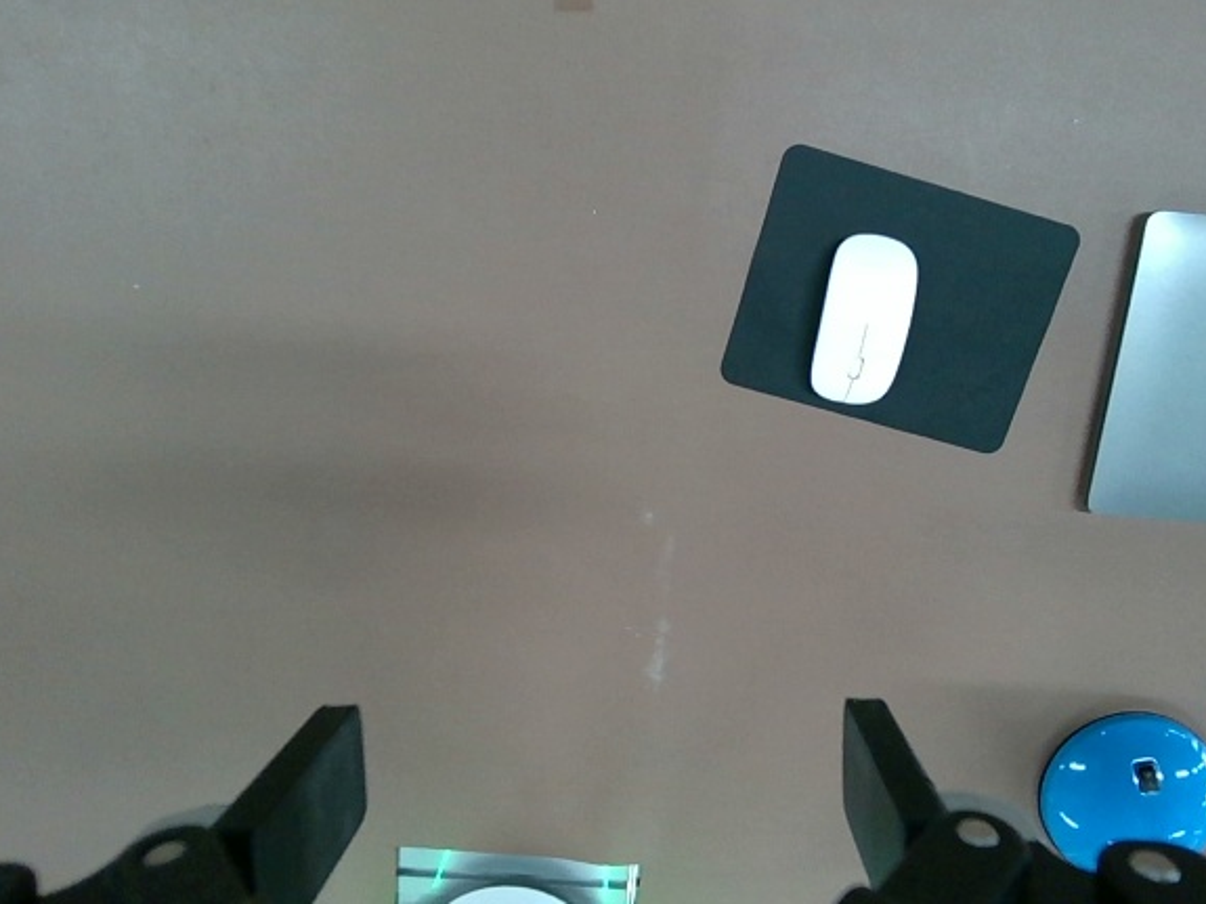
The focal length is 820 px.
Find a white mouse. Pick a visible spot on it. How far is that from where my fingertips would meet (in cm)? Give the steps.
Where the fingertips would meet: pixel (607, 717), depth ~ 16.4 cm
White mouse: pixel (873, 275), depth ~ 52.1 cm
Ahead = object depth - fingertip depth = 52.1 - 16.4 = 35.7 cm
Right of the fingertips ~ 14.8 cm
Down from the fingertips ~ -14.8 cm
Distance = sqrt(ahead**2 + right**2 + down**2) = sqrt(35.7**2 + 14.8**2 + (-14.8)**2) = 41.4 cm
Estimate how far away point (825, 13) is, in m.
0.504
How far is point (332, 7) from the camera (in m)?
0.500
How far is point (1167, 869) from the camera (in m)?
0.093
